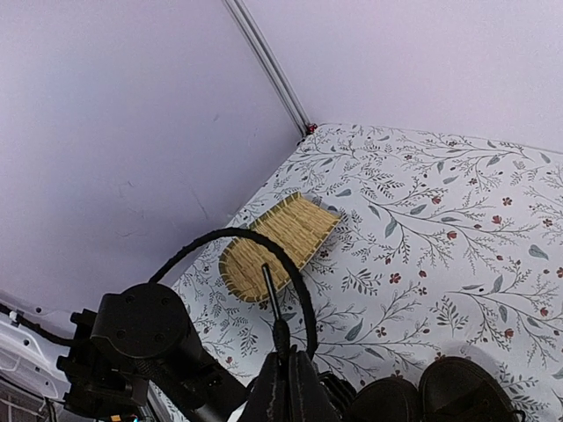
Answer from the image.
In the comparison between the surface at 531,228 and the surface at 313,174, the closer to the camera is the surface at 531,228.
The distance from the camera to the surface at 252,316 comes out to 45.5 centimetres.
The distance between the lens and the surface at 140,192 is 58.7 centimetres.
